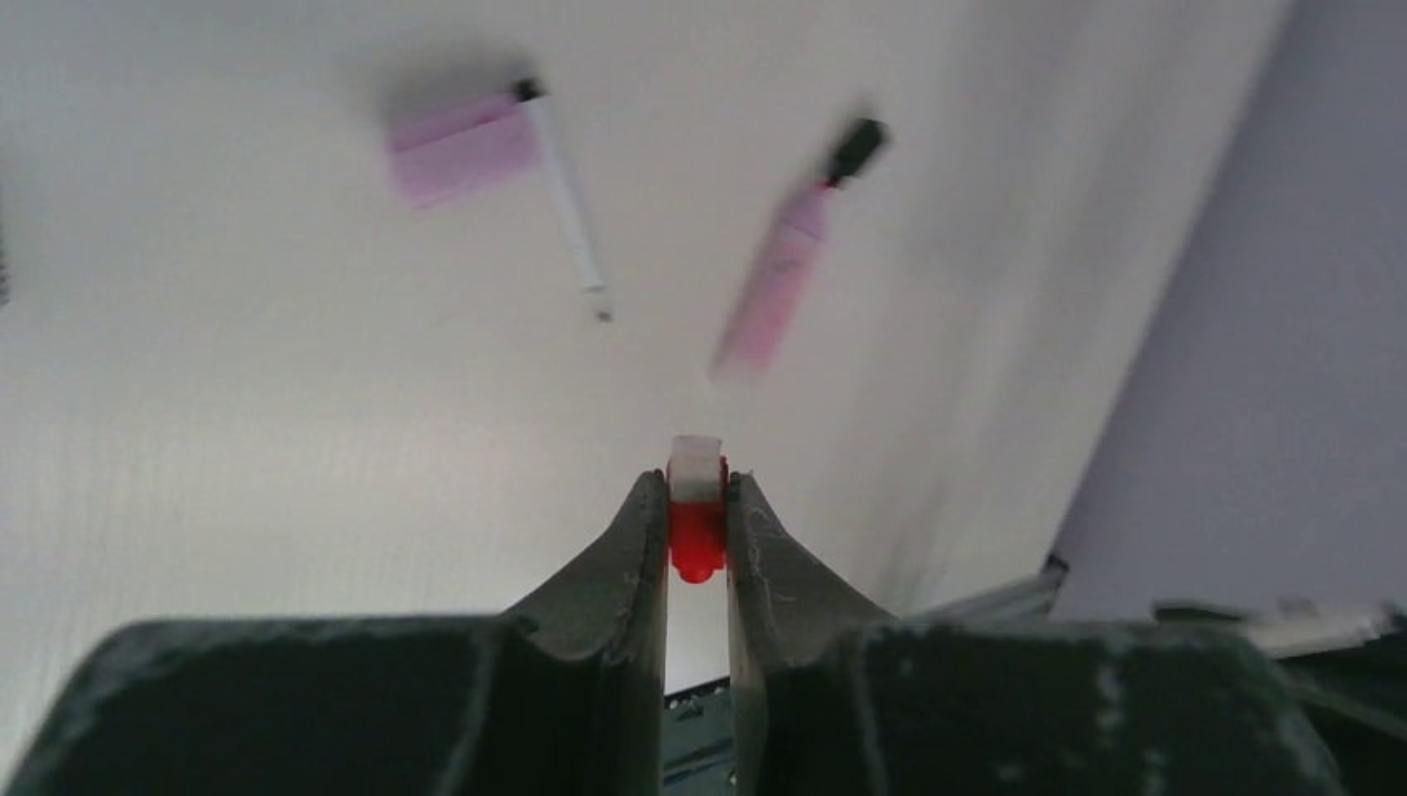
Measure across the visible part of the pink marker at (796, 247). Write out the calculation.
Physical span ≈ 12.9 cm
Edges: (726, 382), (863, 120)
Apparent span = √((863 - 726)² + (382 - 120)²) = 296 px
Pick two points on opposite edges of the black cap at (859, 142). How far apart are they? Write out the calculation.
Physical span ≈ 3.4 cm
Edges: (827, 181), (878, 122)
Apparent span = √((878 - 827)² + (181 - 122)²) = 78 px
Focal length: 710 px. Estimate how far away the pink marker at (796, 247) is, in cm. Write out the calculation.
Distance from the camera = focal length × physical span / apparent span = 710 × 12.9 / 296 = 30.9 cm
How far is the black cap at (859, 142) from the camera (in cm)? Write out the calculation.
Distance from the camera = focal length × physical span / apparent span = 710 × 3.4 / 78 = 30.9 cm
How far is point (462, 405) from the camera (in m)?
0.250
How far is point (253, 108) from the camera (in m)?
0.182
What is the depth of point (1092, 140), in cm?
44.2
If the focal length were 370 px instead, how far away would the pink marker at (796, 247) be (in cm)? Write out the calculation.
Distance from the camera = focal length × physical span / apparent span = 370 × 12.9 / 296 = 16.1 cm
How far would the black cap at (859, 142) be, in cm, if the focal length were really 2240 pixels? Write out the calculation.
Distance from the camera = focal length × physical span / apparent span = 2240 × 3.4 / 78 = 97.6 cm
